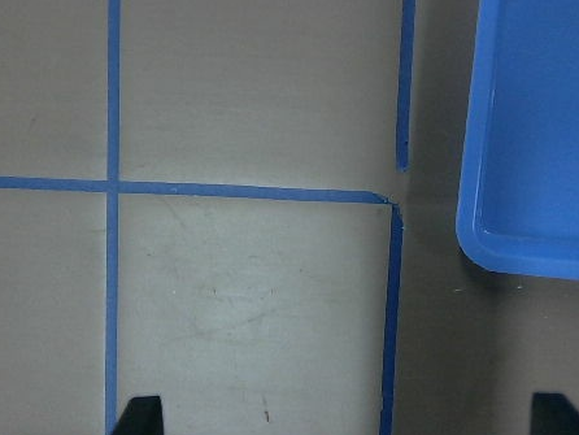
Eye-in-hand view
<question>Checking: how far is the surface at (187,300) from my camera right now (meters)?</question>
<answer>The depth is 0.525 meters.</answer>
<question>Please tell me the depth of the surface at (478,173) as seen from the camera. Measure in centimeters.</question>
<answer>Around 45.6 centimeters.</answer>
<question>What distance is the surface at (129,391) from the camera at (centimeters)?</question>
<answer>Estimated at 54.3 centimeters.</answer>
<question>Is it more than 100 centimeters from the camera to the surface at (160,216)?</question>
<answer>nope</answer>
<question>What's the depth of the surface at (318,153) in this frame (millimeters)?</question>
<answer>Around 496 millimeters.</answer>
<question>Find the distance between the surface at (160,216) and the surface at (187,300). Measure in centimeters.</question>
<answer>Estimated: 7.7 centimeters.</answer>
